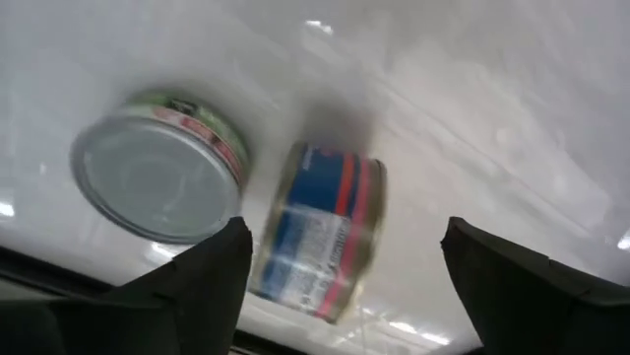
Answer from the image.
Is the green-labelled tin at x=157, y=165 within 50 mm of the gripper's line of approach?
No.
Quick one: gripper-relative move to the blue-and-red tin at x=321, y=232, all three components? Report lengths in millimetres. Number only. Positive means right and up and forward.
-9, +3, -2
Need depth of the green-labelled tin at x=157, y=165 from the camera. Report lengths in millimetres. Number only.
145
